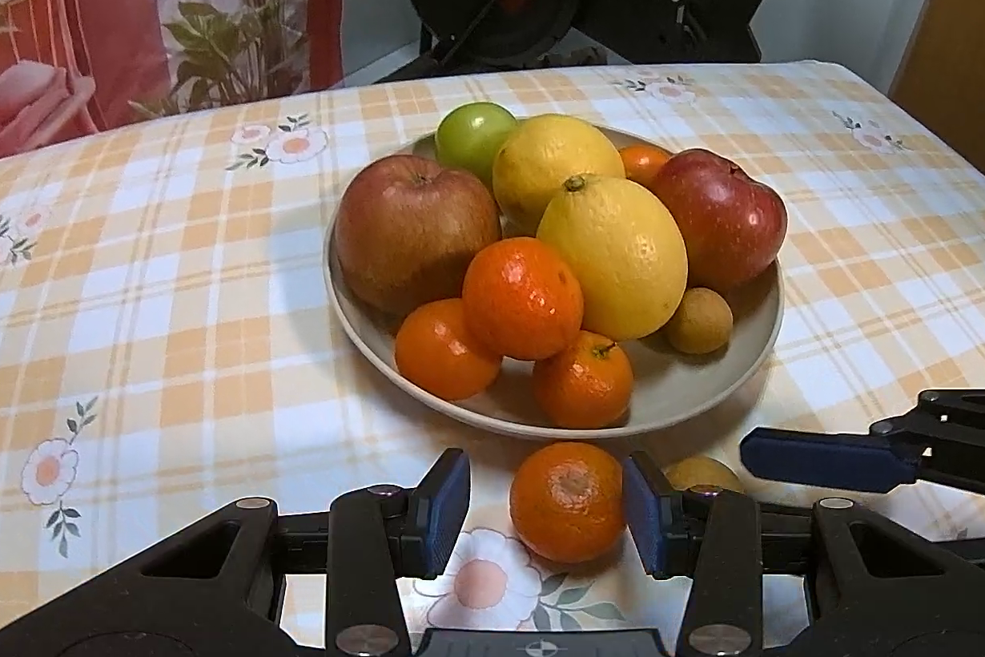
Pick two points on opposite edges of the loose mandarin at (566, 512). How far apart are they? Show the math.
Physical size ≈ 3.7 cm
Edges: (563, 444), (569, 565)
Apparent size = √((569 - 563)² + (565 - 444)²) = 121 px
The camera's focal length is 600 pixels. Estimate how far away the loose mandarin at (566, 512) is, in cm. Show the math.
Distance from the camera = focal length · physical size / apparent size = 600 · 3.7 / 121 = 18.3 cm
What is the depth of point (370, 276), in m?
0.211
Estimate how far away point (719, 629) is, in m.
0.061
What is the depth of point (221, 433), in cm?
20.0
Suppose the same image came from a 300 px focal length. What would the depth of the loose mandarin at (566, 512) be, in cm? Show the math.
Distance from the camera = focal length · physical size / apparent size = 300 · 3.7 / 121 = 9.2 cm
